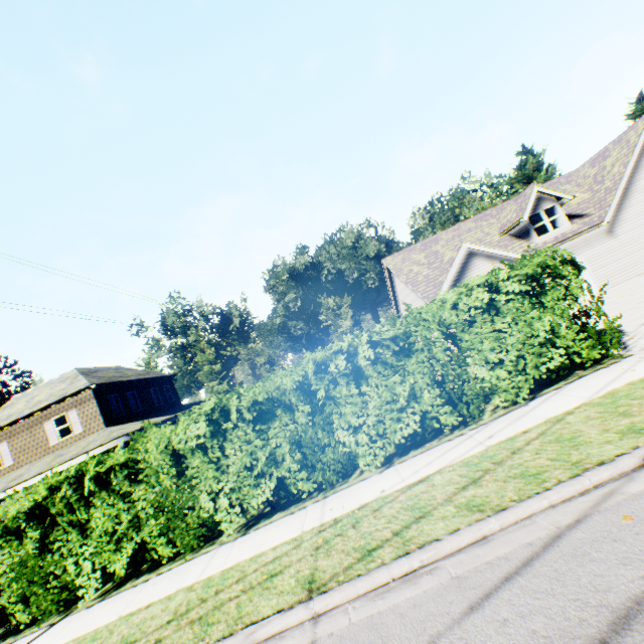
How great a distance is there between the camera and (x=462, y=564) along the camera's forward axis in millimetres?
3953

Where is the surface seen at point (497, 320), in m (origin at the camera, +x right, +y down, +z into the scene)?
(4.33, -0.04, 7.94)

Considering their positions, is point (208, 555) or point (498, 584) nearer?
point (498, 584)

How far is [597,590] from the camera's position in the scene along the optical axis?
2.96 m

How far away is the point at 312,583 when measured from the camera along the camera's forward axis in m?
4.69

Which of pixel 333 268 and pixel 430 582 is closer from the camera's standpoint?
pixel 430 582

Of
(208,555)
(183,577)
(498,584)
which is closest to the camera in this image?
(498,584)

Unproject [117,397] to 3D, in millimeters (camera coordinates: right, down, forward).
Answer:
(-14656, 5438, 23047)

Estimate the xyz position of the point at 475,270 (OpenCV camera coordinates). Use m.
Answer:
(8.59, -2.90, 18.02)

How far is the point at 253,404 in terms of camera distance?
818 cm

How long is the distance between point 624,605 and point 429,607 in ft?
5.86

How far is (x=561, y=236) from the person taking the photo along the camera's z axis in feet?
58.6

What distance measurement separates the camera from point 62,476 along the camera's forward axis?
781cm

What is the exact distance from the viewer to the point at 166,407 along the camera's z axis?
1109 inches

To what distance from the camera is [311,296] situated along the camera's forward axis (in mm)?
55344

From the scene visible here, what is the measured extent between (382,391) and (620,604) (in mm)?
5098

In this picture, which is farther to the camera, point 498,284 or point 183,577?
point 498,284

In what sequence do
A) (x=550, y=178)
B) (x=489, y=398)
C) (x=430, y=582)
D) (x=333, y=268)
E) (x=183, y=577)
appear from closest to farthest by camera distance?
(x=430, y=582) → (x=183, y=577) → (x=489, y=398) → (x=333, y=268) → (x=550, y=178)

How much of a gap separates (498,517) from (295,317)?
51.5 m

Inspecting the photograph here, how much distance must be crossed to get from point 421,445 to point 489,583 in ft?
15.4

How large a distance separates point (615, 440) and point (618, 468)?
0.71 meters

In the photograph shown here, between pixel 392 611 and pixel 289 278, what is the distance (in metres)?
52.5

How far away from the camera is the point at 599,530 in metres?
3.54
